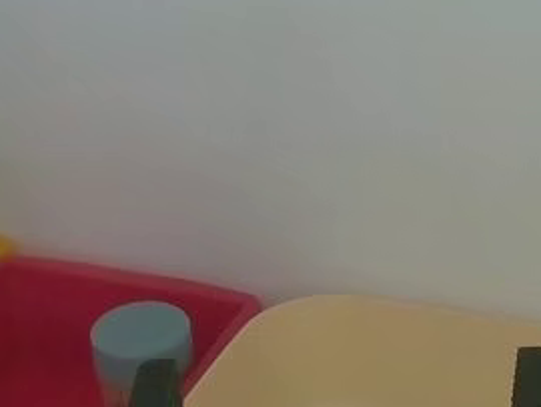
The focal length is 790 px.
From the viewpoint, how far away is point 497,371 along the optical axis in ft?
1.337

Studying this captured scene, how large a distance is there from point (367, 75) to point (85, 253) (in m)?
0.227

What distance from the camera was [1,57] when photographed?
0.479m

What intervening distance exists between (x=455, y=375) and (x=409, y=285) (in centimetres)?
5.5

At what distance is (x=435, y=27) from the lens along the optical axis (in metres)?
0.363

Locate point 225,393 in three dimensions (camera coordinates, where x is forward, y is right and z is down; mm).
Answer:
(389, -22, 94)

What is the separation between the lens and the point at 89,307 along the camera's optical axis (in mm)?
483

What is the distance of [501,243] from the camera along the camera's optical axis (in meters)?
0.393

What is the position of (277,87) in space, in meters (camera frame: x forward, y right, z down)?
(0.414, 0.004, -0.060)

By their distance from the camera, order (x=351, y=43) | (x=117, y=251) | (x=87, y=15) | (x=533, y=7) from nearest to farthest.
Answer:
(x=533, y=7), (x=351, y=43), (x=87, y=15), (x=117, y=251)

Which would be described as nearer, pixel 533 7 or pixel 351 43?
pixel 533 7

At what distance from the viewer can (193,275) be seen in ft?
1.589

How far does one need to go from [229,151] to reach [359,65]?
0.095 metres

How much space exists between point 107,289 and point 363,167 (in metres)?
0.174

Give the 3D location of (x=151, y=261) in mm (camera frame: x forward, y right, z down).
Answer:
(493, -73, 36)

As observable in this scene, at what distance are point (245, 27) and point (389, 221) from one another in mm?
126

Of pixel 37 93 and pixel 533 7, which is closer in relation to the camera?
pixel 533 7

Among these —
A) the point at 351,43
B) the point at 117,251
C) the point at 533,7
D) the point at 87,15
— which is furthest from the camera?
the point at 117,251

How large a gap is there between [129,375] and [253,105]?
15.4cm

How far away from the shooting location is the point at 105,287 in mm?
475

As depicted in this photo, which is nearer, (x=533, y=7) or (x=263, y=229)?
(x=533, y=7)

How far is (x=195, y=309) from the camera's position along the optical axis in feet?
1.491

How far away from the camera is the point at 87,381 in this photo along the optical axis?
0.485 m
